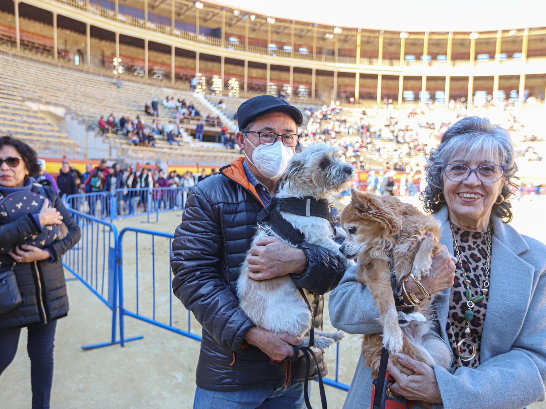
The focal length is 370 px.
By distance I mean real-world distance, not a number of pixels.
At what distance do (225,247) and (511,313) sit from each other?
127cm

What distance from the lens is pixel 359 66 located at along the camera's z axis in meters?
41.5

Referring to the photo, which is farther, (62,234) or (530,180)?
(530,180)

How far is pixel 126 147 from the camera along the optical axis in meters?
18.5

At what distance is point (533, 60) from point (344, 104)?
19265 millimetres

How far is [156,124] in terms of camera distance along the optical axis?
23765mm

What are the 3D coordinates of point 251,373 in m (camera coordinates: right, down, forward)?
(-0.10, 0.81, 1.76)

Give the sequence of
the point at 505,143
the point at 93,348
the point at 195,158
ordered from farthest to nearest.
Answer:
the point at 195,158 → the point at 93,348 → the point at 505,143

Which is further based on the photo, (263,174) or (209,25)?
(209,25)

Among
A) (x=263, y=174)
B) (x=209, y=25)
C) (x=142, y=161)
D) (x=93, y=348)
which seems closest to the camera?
(x=263, y=174)

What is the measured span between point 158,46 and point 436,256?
129 ft

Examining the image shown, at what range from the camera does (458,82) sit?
138 ft

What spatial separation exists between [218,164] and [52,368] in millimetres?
19812

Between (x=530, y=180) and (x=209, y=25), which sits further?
(x=209, y=25)

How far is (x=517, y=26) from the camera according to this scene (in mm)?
37354

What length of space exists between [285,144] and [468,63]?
4596 centimetres

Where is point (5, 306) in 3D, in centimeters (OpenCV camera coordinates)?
(-183, 70, 255)

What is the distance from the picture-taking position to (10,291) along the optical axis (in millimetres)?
2577

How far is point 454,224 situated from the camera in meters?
1.73

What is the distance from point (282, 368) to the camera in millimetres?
1793

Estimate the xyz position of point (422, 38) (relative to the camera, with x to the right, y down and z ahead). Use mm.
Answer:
(16558, -18393, 40682)

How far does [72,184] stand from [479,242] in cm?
1073

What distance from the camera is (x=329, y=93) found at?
43.6m
